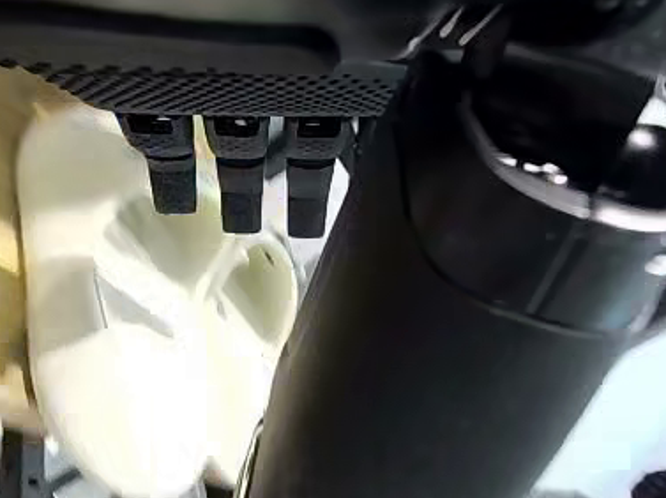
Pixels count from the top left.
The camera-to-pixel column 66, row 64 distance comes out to 6.2 cm.
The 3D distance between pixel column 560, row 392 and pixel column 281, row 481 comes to 4.4 cm.
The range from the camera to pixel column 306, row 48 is 5.6 cm.
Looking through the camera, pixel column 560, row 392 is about 6.5 cm away.
